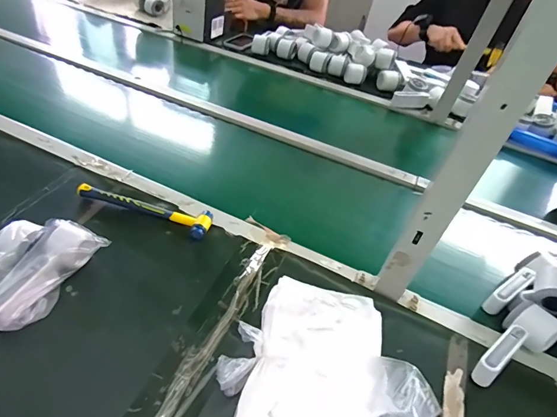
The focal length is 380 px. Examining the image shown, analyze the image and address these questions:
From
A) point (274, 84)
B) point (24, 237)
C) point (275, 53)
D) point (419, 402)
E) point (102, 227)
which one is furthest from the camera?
point (274, 84)

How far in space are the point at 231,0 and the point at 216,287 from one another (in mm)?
1154

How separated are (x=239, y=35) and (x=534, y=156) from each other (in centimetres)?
98.3

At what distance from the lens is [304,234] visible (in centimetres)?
75.1

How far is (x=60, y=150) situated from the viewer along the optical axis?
0.738m

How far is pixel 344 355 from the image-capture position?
471 millimetres

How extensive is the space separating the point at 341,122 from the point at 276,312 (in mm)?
1916

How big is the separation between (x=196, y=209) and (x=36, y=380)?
361mm

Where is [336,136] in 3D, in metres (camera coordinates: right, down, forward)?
(0.340, -0.431, 2.321)

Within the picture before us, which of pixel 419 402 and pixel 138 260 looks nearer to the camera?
pixel 419 402

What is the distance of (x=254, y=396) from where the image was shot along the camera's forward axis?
1.403ft

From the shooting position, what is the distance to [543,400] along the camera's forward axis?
545 mm

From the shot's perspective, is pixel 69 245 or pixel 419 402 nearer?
pixel 419 402

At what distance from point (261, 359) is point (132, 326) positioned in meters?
0.283

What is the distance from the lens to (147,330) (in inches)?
25.35

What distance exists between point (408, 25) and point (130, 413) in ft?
5.190

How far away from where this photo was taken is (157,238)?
0.631m

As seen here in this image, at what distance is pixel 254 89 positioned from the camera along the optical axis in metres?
2.038

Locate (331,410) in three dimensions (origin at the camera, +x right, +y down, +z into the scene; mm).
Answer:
(55, 214, 410)

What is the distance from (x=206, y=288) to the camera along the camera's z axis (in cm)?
57.5

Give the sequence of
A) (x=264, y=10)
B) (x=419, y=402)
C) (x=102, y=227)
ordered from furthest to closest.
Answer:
(x=264, y=10)
(x=102, y=227)
(x=419, y=402)

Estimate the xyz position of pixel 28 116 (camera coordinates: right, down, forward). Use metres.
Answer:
(-0.783, -0.289, 1.130)

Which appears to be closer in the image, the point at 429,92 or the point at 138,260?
the point at 138,260
